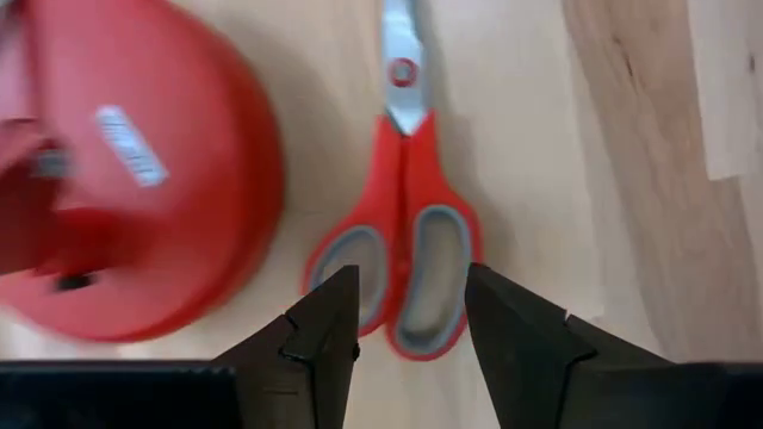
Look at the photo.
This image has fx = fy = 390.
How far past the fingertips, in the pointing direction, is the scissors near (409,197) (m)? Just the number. 0.050
